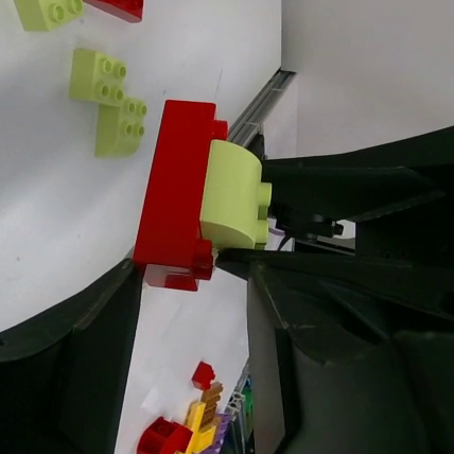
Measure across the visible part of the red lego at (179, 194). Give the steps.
Real size ≈ 6.8 cm
Edges: (170, 287), (189, 101)
Size in the image = √((189 − 170)² + (287 − 101)²) = 187 px
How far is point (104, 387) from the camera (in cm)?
9.9
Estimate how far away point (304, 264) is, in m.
0.148
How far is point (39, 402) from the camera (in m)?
0.063
